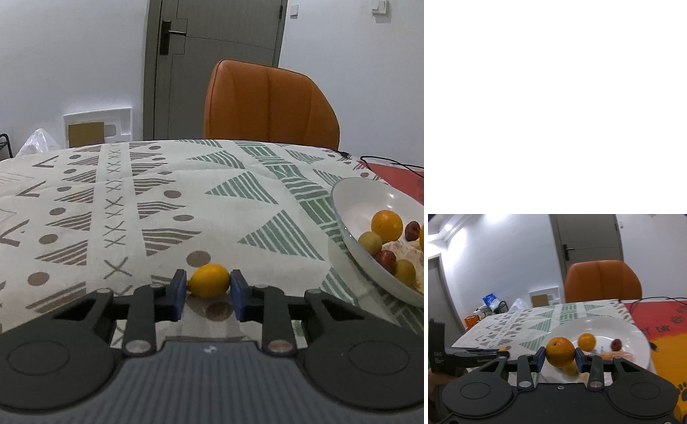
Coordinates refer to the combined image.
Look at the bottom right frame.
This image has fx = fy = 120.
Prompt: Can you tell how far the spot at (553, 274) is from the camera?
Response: 159.6 centimeters

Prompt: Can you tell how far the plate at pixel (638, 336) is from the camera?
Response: 20.0 centimeters

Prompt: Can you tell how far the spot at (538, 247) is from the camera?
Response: 142.5 centimeters

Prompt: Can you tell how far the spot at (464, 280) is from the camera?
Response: 174.9 centimeters

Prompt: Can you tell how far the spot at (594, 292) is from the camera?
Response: 69.5 centimeters

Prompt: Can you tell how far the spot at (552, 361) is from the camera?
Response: 12.6 centimeters

